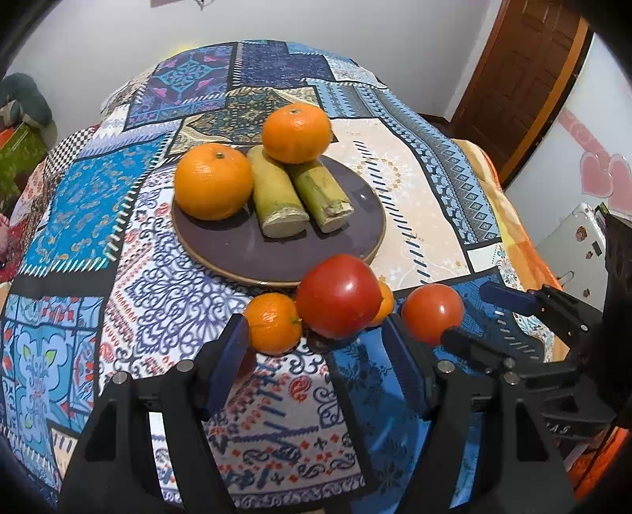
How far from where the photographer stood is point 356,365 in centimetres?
15.1

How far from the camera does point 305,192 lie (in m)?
0.20

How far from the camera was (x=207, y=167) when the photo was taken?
0.16m

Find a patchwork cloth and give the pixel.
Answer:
(98, 205)

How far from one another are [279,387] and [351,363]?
5.2cm

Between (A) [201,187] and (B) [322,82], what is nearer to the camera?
(A) [201,187]

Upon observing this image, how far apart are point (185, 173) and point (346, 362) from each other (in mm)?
177

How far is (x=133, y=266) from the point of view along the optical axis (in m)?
0.16

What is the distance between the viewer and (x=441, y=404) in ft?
0.18

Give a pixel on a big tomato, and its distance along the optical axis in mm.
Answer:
(339, 301), 120 mm

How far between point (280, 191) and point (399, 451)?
0.675 feet

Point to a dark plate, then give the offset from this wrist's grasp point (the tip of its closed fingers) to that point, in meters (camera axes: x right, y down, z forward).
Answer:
(237, 245), offset (-0.061, -0.042, 0.050)

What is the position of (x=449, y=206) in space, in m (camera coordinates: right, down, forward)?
(0.158, -0.058, 0.255)

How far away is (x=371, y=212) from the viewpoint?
223 mm

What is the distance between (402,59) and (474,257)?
1717mm

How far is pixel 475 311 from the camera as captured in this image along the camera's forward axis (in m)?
0.19

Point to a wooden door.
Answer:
(525, 79)

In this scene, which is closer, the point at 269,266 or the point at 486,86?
the point at 269,266

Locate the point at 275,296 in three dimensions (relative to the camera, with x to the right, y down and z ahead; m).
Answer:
(-0.025, 0.024, 0.141)

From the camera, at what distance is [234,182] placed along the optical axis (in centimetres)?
16.8

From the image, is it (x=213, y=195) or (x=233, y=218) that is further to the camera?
(x=233, y=218)
